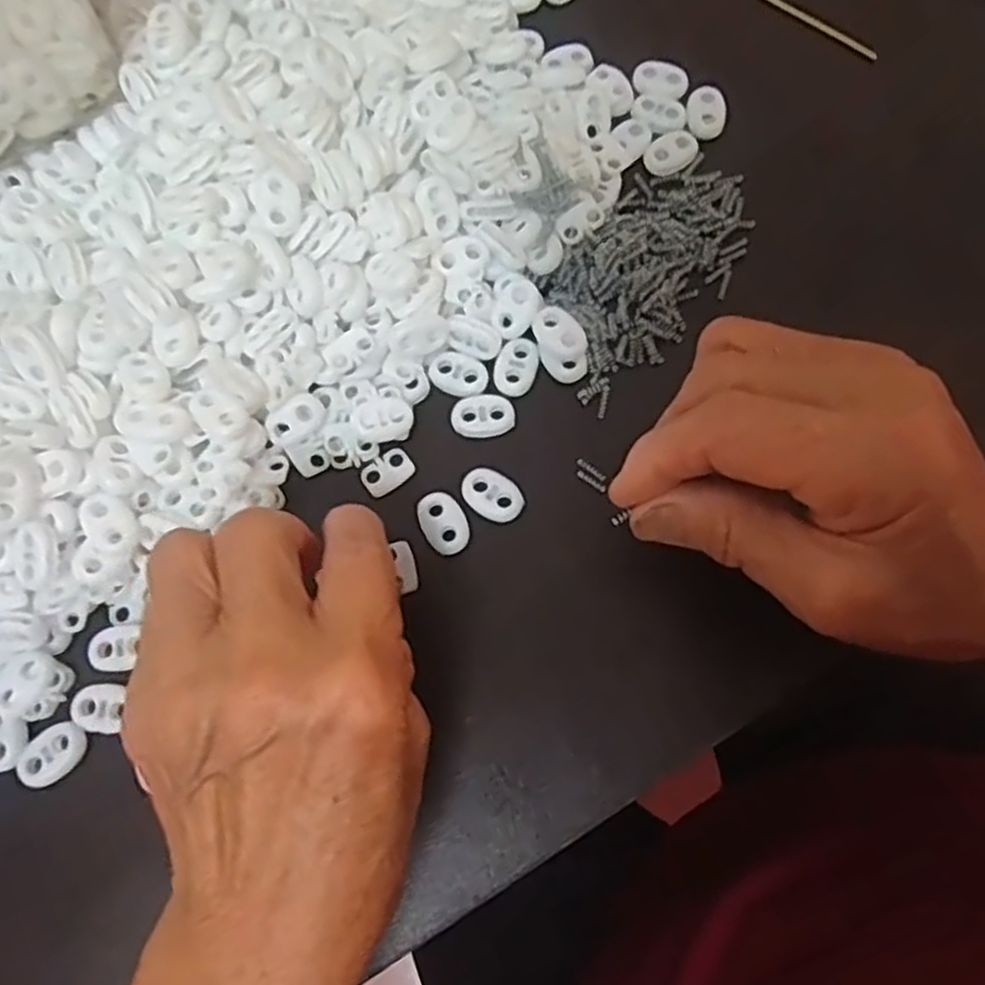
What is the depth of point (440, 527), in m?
0.26
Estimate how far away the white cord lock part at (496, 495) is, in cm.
26.8
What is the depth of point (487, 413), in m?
0.27
